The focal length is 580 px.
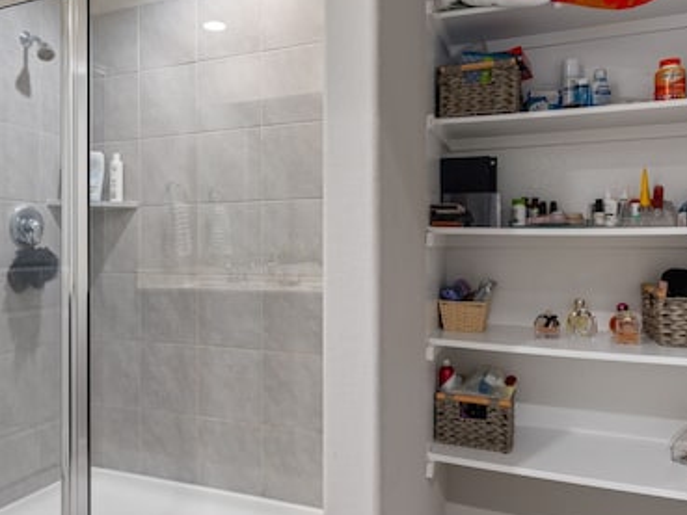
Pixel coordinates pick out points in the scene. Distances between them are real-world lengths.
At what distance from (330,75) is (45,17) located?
43.9 inches

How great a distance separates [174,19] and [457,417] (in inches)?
65.8

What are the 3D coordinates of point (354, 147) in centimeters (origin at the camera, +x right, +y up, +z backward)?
(2, 23, -123)

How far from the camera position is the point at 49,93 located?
5.85ft

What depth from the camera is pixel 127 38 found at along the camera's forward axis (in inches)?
77.7

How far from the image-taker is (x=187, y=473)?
7.76 ft

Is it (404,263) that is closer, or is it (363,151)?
(363,151)

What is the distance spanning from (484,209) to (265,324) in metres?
0.94

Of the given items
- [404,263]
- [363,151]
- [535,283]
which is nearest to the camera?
[363,151]

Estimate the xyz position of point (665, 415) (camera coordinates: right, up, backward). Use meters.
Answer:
(0.99, -0.49, -1.92)

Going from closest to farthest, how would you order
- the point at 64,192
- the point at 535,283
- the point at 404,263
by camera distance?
the point at 404,263 < the point at 64,192 < the point at 535,283

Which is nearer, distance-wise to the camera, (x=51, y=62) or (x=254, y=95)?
(x=51, y=62)

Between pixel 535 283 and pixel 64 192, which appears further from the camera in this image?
pixel 535 283

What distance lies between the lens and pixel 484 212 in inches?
73.7

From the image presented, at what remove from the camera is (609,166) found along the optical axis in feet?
6.37

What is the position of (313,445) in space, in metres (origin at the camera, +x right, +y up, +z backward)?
(-0.12, -0.73, -2.25)

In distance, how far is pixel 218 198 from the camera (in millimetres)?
2214

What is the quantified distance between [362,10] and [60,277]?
122 centimetres

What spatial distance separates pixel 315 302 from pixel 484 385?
676mm

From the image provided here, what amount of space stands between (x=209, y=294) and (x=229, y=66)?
2.93ft

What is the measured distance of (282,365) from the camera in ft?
7.43

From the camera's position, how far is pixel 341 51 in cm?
124

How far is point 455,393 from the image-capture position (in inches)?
73.0
